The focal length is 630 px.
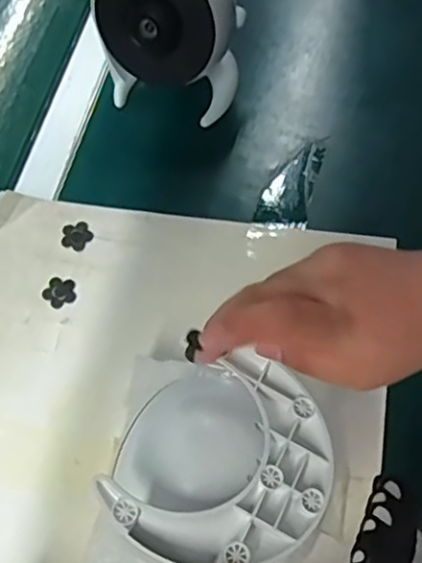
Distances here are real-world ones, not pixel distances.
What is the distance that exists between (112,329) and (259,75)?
282mm

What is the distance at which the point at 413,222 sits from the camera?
0.503m

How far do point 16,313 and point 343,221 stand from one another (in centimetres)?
27.4

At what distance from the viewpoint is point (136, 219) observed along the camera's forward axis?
536 millimetres

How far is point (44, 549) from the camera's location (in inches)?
16.63

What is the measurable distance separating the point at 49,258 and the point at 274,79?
0.879ft

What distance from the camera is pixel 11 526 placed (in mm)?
432

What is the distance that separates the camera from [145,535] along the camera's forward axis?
0.301 m

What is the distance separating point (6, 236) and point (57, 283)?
66 millimetres

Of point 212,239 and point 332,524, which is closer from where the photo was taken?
point 332,524

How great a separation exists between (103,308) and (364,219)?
224 millimetres

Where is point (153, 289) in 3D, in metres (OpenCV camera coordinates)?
(-0.046, 0.006, 0.511)

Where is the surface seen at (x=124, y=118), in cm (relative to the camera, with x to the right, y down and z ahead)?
(-8.1, -15.3, 59.7)

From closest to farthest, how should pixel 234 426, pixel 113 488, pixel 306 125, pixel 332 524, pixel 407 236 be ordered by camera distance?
pixel 113 488 < pixel 234 426 < pixel 332 524 < pixel 407 236 < pixel 306 125

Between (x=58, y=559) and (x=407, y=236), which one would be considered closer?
(x=58, y=559)

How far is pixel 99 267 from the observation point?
0.521 m

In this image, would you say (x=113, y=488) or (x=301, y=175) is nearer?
(x=113, y=488)

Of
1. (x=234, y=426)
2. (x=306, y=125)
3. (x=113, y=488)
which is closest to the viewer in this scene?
(x=113, y=488)

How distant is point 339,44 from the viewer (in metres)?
0.614

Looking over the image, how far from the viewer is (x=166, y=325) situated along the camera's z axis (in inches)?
19.51

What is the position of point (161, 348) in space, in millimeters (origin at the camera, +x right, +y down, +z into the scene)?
(-38, 52, 488)

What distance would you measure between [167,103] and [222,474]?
37.6 centimetres

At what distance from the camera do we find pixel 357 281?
295 mm
